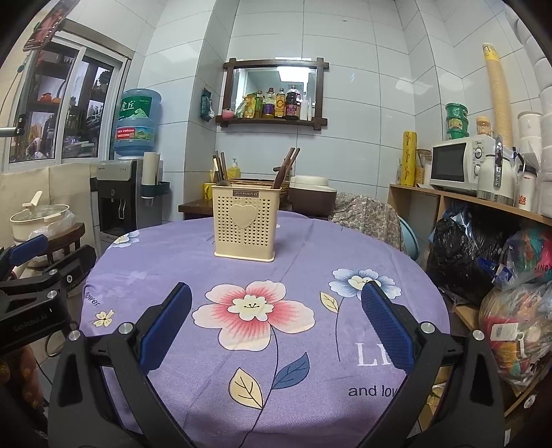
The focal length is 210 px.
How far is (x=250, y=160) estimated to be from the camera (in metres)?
1.437

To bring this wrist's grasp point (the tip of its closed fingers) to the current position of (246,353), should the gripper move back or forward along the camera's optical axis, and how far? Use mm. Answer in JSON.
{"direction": "forward", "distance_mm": 69}

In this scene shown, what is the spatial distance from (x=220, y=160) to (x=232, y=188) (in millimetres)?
106

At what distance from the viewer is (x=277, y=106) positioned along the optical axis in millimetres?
1254

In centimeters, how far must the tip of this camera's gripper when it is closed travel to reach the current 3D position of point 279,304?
19.0

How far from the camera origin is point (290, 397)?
143 millimetres

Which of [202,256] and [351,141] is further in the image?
[351,141]

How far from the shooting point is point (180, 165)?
1.091 meters

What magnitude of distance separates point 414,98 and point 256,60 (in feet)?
4.019

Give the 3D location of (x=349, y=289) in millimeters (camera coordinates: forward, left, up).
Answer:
(348, -130, -118)

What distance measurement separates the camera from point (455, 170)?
716 millimetres

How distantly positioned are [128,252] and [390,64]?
192.2 cm

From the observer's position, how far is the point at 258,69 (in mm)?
1280

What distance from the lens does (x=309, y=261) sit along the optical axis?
0.458 metres

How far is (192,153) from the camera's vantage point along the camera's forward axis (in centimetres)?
115.5

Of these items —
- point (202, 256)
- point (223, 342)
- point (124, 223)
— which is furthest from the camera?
point (124, 223)

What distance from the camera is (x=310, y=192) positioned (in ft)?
3.096

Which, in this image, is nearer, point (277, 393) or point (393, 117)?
point (277, 393)

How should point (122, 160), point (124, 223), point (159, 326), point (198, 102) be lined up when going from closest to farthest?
point (159, 326) < point (122, 160) < point (124, 223) < point (198, 102)

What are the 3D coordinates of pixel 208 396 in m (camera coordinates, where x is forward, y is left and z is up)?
(0.135, 0.060, -0.155)

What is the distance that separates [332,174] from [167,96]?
47.29 inches

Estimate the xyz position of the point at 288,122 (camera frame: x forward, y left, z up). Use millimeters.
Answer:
(1280, -82, 654)

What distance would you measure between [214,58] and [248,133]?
25.22 inches

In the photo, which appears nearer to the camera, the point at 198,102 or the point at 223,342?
the point at 223,342

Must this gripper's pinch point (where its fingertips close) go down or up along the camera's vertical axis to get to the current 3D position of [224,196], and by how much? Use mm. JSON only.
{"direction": "up", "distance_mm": 88}

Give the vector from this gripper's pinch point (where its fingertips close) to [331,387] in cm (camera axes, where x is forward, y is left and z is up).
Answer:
(2.5, -5.2, -12.3)

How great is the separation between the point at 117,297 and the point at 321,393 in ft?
1.001
